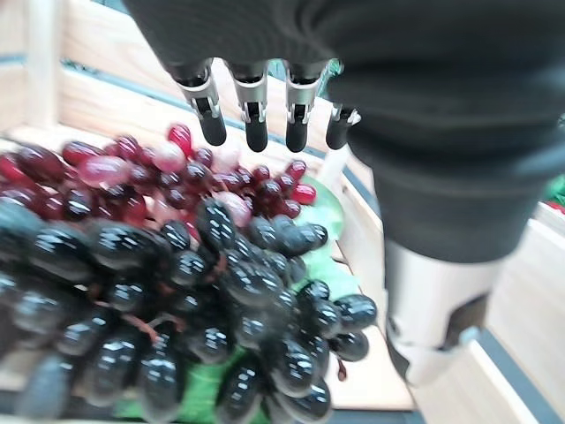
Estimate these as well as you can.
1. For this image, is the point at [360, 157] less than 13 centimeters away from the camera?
yep
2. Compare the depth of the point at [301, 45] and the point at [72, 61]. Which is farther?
the point at [72, 61]
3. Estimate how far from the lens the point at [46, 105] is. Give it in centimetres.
30.1 centimeters
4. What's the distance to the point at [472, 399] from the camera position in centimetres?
16.7 centimeters
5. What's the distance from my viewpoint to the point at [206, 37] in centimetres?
7.0 centimeters
